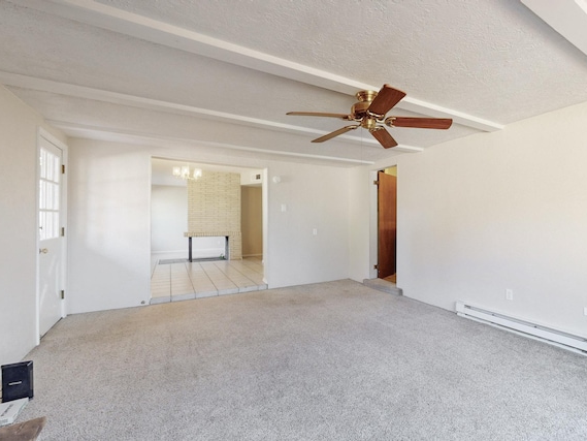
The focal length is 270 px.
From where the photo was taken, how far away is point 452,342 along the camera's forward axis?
9.06 feet

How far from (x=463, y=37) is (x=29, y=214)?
385 cm

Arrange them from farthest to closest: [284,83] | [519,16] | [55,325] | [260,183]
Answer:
[260,183], [55,325], [284,83], [519,16]

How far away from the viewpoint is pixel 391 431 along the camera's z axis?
1621 mm

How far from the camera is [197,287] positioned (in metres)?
4.81

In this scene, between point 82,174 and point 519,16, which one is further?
point 82,174

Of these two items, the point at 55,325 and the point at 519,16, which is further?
the point at 55,325

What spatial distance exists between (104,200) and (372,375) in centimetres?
408

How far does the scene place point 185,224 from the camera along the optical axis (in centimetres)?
892

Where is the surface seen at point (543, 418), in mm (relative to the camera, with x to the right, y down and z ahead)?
(1633, 1293, 1683)

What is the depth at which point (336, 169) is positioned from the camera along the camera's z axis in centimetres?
563

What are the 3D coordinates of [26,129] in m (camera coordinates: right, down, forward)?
(-2.51, -0.86, 2.58)

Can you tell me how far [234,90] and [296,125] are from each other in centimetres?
97

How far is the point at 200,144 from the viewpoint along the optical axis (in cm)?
383

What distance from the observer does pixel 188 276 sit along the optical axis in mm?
5773

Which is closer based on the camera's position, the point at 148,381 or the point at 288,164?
the point at 148,381

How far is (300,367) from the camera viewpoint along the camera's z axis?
2.35 m

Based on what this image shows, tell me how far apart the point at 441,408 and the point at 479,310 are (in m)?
2.00

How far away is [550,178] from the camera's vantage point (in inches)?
107

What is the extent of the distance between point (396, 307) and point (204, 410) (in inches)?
117

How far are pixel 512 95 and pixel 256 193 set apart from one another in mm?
7101

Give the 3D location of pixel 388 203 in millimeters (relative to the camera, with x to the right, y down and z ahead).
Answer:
(1992, -344, 5479)

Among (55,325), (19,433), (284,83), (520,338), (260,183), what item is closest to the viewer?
(19,433)
